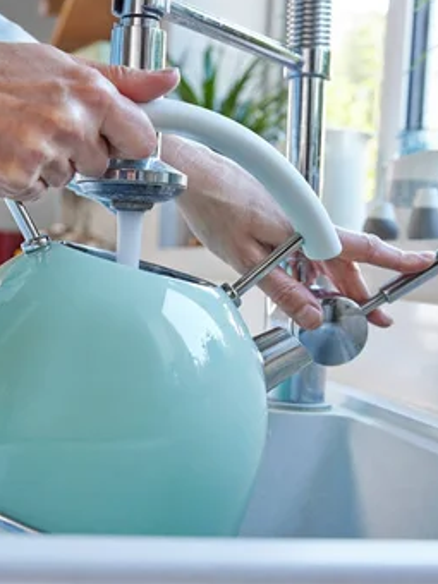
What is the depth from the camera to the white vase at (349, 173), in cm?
123.4
